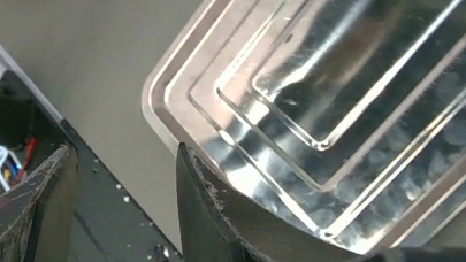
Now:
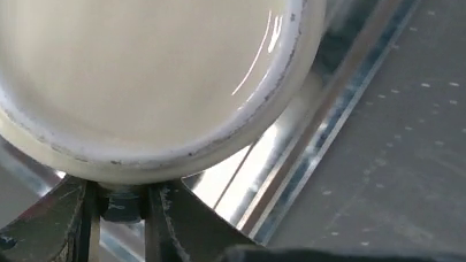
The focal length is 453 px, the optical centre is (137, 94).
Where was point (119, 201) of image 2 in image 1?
moved
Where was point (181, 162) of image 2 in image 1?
moved
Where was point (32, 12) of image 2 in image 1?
out of view
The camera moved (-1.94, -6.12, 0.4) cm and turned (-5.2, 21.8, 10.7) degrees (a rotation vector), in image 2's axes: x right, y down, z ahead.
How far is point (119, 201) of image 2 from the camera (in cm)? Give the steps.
Same point in image 1: it moved, so can't triangulate
Depth ≈ 11.7 cm
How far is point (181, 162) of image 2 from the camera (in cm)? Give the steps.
Same point in image 1: it moved, so can't triangulate
Depth ≈ 10.1 cm
